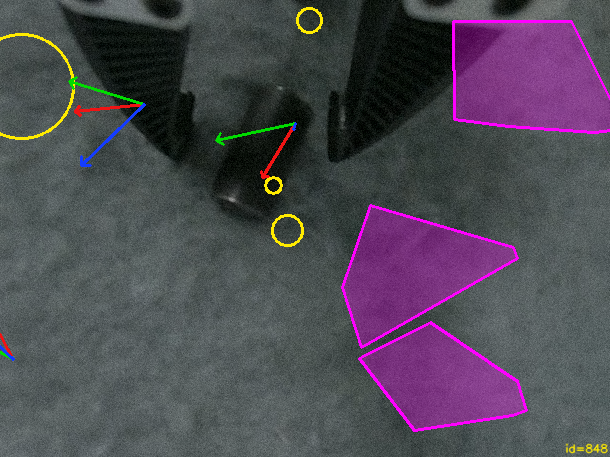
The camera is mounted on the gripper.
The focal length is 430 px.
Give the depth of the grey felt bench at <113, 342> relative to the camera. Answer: About 111 mm.
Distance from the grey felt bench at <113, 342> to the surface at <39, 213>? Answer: About 37 mm.
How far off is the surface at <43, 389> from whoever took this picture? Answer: About 106 mm.
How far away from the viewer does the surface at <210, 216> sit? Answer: About 119 mm.
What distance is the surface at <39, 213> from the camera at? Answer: About 106 mm.
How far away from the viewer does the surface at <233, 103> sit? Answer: About 121 mm.
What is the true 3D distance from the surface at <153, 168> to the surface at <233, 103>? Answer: About 29 mm.
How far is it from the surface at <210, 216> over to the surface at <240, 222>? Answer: About 9 mm.
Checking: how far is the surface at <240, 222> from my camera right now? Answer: About 122 mm.
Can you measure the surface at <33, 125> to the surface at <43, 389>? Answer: About 65 mm.
